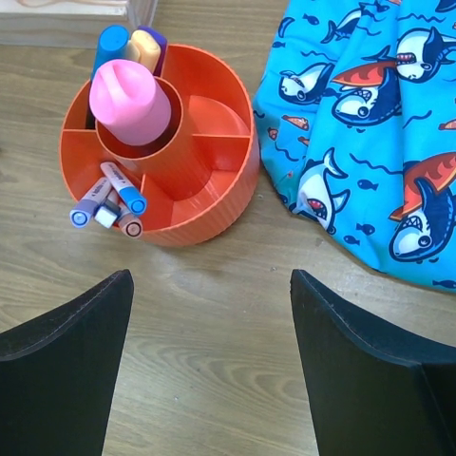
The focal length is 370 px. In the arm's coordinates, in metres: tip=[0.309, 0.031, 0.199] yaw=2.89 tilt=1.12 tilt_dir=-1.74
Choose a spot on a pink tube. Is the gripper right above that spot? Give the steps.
Pink tube: at (128, 102)
Spot straight below the gripper: (256, 303)
Error right in the image ~ -0.051 m
Error up in the image ~ 0.102 m
Image right, in the arm's axes = (cos(yaw), sin(yaw)) = (cos(2.89), sin(2.89)) = (-0.969, 0.249)
Image up, in the arm's axes = (-sin(yaw), cos(yaw)) = (-0.249, -0.969)
Move = error right * image right + error up * image up = -0.051 * (-0.969, 0.249) + 0.102 * (-0.249, -0.969) = (0.024, -0.112) m
New position = tip + move = (0.309, 0.031) + (0.024, -0.112) = (0.333, -0.081) m
Distance to move = sqrt(0.024**2 + (-0.112)**2) = 0.115 m
Lined up (within 0.02 m)? 0.115 >= 0.02, so no
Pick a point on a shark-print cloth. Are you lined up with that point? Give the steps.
Shark-print cloth: at (389, 102)
Spot straight below the gripper: (256, 303)
Error right in the image ~ 0.121 m
Error up in the image ~ 0.156 m
Image right, in the arm's axes = (cos(yaw), sin(yaw)) = (cos(2.89), sin(2.89)) = (-0.969, 0.249)
Image up, in the arm's axes = (-sin(yaw), cos(yaw)) = (-0.249, -0.969)
Move = error right * image right + error up * image up = 0.121 * (-0.969, 0.249) + 0.156 * (-0.249, -0.969) = (-0.156, -0.121) m
New position = tip + move = (0.309, 0.031) + (-0.156, -0.121) = (0.153, -0.090) m
Distance to move = sqrt((-0.156)**2 + (-0.121)**2) = 0.197 m
Lined up (within 0.02 m)? 0.197 >= 0.02, so no
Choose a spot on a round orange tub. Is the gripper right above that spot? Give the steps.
Round orange tub: at (196, 175)
Spot straight below the gripper: (256, 303)
Error right in the image ~ -0.039 m
Error up in the image ~ 0.098 m
Image right, in the arm's axes = (cos(yaw), sin(yaw)) = (cos(2.89), sin(2.89)) = (-0.969, 0.249)
Image up, in the arm's axes = (-sin(yaw), cos(yaw)) = (-0.249, -0.969)
Move = error right * image right + error up * image up = -0.039 * (-0.969, 0.249) + 0.098 * (-0.249, -0.969) = (0.013, -0.105) m
New position = tip + move = (0.309, 0.031) + (0.013, -0.105) = (0.322, -0.074) m
Distance to move = sqrt(0.013**2 + (-0.105)**2) = 0.106 m
Lined up (within 0.02 m)? 0.106 >= 0.02, so no
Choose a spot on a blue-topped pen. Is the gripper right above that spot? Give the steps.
Blue-topped pen: at (113, 40)
Spot straight below the gripper: (256, 303)
Error right in the image ~ -0.067 m
Error up in the image ~ 0.152 m
Image right, in the arm's axes = (cos(yaw), sin(yaw)) = (cos(2.89), sin(2.89)) = (-0.969, 0.249)
Image up, in the arm's axes = (-sin(yaw), cos(yaw)) = (-0.249, -0.969)
Move = error right * image right + error up * image up = -0.067 * (-0.969, 0.249) + 0.152 * (-0.249, -0.969) = (0.027, -0.164) m
New position = tip + move = (0.309, 0.031) + (0.027, -0.164) = (0.336, -0.133) m
Distance to move = sqrt(0.027**2 + (-0.164)**2) = 0.166 m
Lined up (within 0.02 m)? 0.166 >= 0.02, so no
